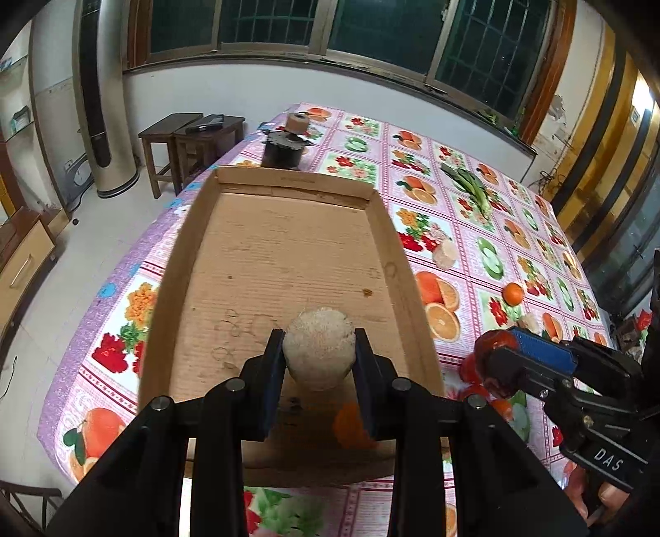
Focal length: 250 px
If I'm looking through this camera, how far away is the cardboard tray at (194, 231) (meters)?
0.228 m
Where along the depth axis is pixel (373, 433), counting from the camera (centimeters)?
6.7 cm
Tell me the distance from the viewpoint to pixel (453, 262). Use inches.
11.2 in
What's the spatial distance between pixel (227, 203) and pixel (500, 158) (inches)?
61.7 in
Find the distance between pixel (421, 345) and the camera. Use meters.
0.193 m
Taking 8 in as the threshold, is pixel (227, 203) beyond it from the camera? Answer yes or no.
yes
